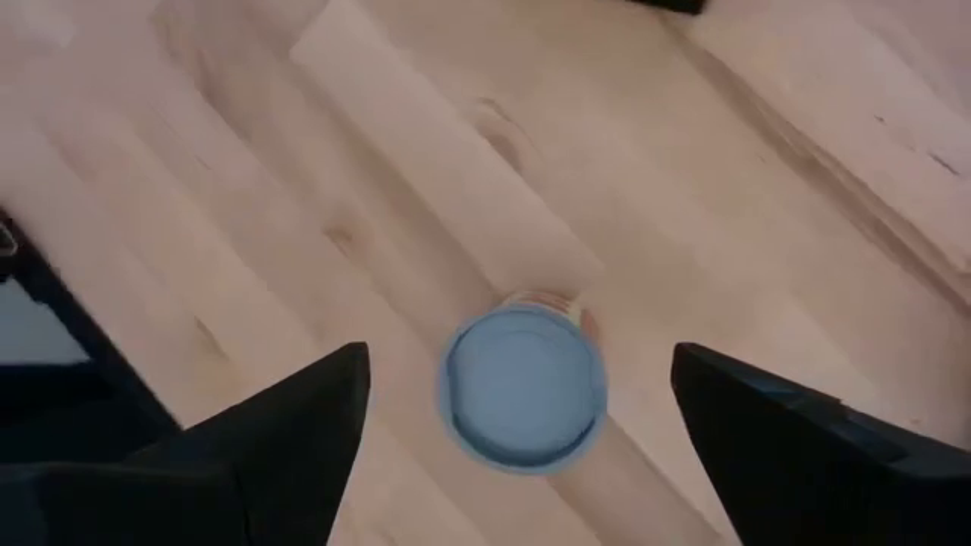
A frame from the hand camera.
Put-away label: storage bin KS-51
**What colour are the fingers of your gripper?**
Black

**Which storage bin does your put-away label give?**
The label gives storage bin KS-51.

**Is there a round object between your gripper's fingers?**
Yes, there is.

**Is the breadth of the item @ (522, 385) smaller than 10 cm? Reply YES or NO.**
YES

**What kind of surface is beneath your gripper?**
It is a light wooden surface with visible grain and planks.

